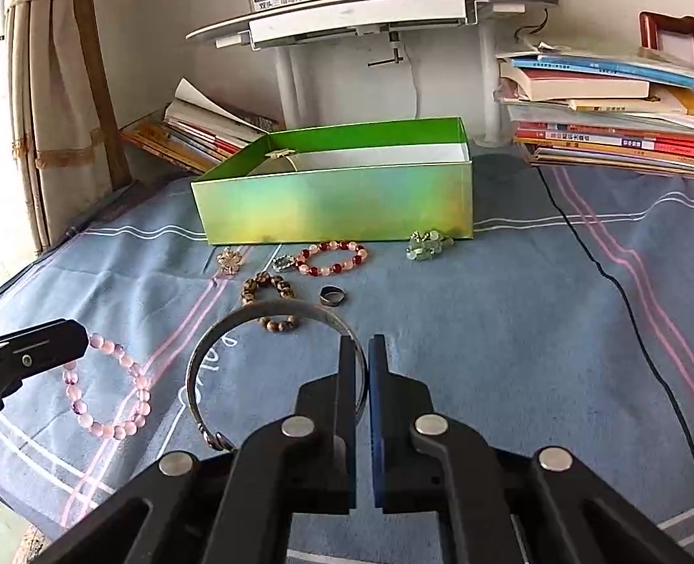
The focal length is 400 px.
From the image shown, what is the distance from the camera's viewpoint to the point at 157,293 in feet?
1.138

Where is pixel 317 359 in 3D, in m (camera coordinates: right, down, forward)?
(-0.019, 0.050, 0.254)

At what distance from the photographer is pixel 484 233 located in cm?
35.7

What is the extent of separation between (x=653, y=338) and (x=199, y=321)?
335 mm

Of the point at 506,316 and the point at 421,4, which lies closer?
the point at 506,316

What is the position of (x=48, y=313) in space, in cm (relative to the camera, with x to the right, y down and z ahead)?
(-32.6, 4.2, 34.6)

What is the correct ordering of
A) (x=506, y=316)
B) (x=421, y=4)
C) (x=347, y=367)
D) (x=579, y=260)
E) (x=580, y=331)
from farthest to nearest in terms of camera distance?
(x=421, y=4) → (x=579, y=260) → (x=506, y=316) → (x=580, y=331) → (x=347, y=367)

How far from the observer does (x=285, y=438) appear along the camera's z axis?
7.7cm

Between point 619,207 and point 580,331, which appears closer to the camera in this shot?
point 580,331

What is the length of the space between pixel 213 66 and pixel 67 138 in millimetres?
344

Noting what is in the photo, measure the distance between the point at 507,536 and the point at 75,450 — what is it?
0.259 meters

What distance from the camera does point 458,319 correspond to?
265mm

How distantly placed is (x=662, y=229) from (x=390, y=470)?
37.8 cm

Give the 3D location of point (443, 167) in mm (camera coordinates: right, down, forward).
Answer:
(81, -96, 318)

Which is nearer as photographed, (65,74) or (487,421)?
(487,421)

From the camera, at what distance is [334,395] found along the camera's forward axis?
0.095 m

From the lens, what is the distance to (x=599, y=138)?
42.1 centimetres

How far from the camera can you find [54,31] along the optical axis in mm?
381

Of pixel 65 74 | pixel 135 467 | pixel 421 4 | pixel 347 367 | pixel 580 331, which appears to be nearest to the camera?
pixel 347 367

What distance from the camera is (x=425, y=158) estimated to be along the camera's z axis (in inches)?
19.93

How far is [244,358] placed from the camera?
0.263 metres

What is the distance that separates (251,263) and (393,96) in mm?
469

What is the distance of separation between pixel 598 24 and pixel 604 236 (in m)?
0.504
